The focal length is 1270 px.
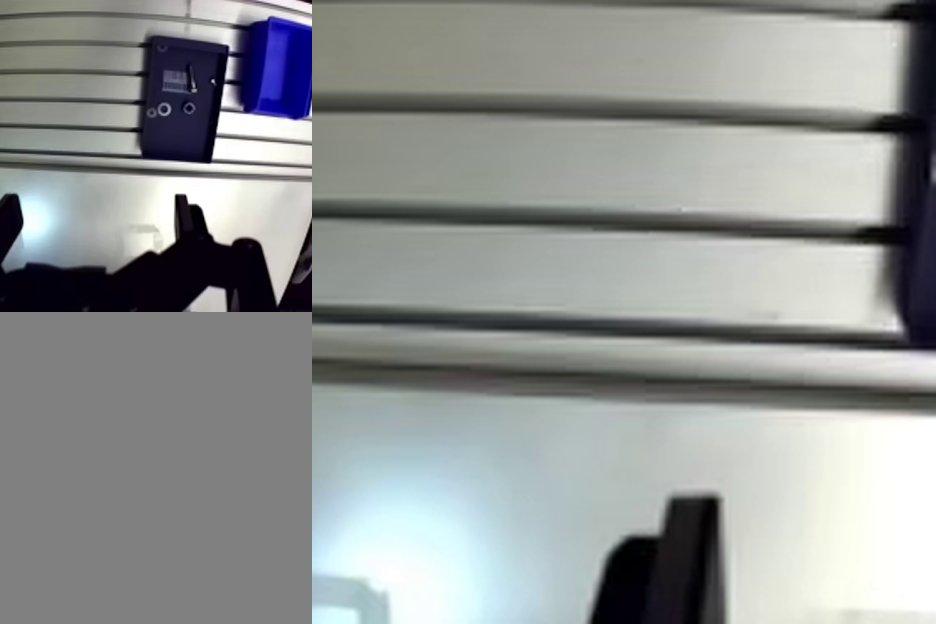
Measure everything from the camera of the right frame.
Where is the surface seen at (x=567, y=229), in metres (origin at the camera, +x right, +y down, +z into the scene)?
(-0.025, -0.037, 0.566)

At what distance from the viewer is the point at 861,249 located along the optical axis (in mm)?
558

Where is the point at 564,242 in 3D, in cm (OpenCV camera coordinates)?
(-2.7, -3.1, 56.8)

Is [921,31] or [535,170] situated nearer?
[921,31]

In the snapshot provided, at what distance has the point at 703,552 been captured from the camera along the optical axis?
0.490ft

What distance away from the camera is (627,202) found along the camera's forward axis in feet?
1.83

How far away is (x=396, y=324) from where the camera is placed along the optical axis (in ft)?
1.93

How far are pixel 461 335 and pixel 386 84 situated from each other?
12.1 centimetres

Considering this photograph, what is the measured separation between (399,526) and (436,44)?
0.23 meters

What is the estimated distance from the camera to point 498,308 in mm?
579

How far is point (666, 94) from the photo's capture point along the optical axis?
1.778 feet

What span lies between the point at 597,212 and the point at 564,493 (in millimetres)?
133

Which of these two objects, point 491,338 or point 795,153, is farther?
point 491,338

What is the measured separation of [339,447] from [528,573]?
0.360 feet

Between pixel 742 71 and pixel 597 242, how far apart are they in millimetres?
100

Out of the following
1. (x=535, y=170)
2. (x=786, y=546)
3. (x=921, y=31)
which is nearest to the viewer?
(x=921, y=31)

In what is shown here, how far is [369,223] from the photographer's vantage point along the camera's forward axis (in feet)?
1.88

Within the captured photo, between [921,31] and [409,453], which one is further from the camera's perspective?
[409,453]

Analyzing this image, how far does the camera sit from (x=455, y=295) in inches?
22.82

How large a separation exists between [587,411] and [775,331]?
9.3 cm

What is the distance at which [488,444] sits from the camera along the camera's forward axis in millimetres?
588

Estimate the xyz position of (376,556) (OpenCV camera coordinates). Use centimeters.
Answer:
(-12.4, 11.9, 61.3)

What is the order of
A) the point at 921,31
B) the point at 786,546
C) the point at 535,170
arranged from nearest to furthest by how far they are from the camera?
the point at 921,31 < the point at 535,170 < the point at 786,546
